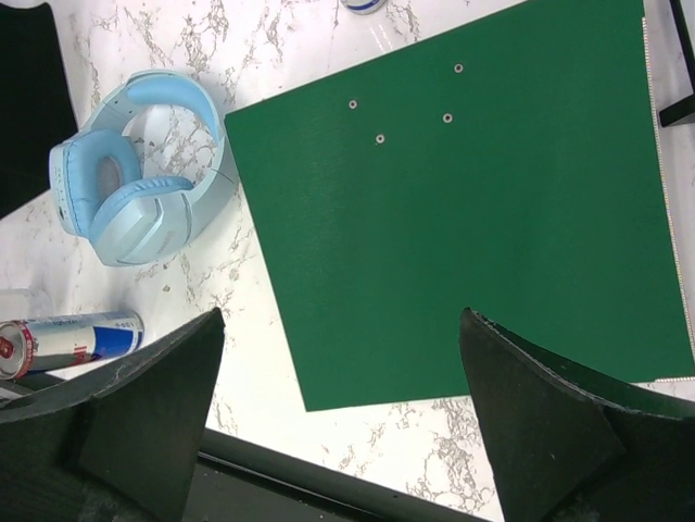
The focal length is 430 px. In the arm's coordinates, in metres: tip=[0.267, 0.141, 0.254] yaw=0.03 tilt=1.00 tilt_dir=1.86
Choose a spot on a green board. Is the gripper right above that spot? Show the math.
Green board: at (517, 211)
Going straight down, the gripper lands at: (440, 307)
Gap right in the picture ≈ 0.062 m
Gap up in the picture ≈ 0.071 m
Picture right, in the arm's axes = (cos(yaw), sin(yaw)) = (cos(0.03), sin(0.03)) = (1.000, 0.030)
Picture up, in the arm's axes = (-sin(yaw), cos(yaw)) = (-0.030, 1.000)
Move = gap right * picture right + gap up * picture up = 0.062 * (1.000, 0.030) + 0.071 * (-0.030, 1.000) = (0.060, 0.073) m
Goal = tip + move = (0.267, 0.141) + (0.060, 0.073) = (0.327, 0.214) m
Length of the move = sqrt(0.060^2 + 0.073^2) = 0.094 m
Lined up (within 0.02 m)? 0.094 >= 0.02, so no
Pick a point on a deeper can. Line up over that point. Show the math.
Deeper can: at (51, 343)
Going straight down, the gripper lands at: (440, 307)
Gap right in the picture ≈ -0.347 m
Gap up in the picture ≈ -0.034 m
Picture right, in the arm's axes = (cos(yaw), sin(yaw)) = (cos(0.03), sin(0.03)) = (1.000, 0.030)
Picture up, in the arm's axes = (-sin(yaw), cos(yaw)) = (-0.030, 1.000)
Move = gap right * picture right + gap up * picture up = -0.347 * (1.000, 0.030) + (-0.034) * (-0.030, 1.000) = (-0.346, -0.044) m
Goal = tip + move = (0.267, 0.141) + (-0.346, -0.044) = (-0.079, 0.097) m
Length of the move = sqrt((-0.346)^2 + (-0.044)^2) = 0.349 m
Lined up before moving (within 0.02 m)? 0.349 >= 0.02, so no
